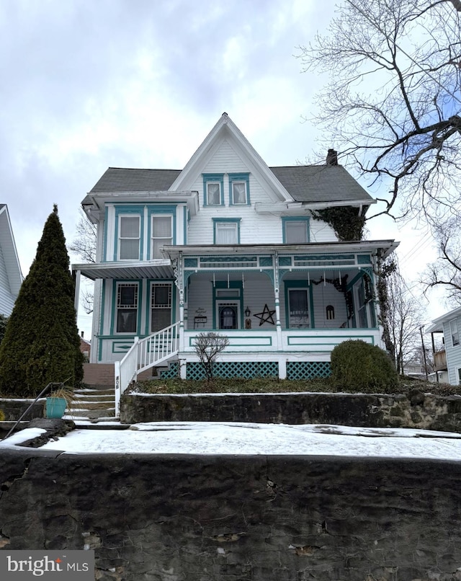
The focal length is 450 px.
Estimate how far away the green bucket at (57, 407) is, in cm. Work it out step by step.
Endpoints: (56, 397), (56, 418)
Physical span: about 31.9 cm
Apparent span = 418 - 397 = 21 px
Distance = focal length * physical span / apparent span = 450 * 31.9 / 21 = 683.6 cm
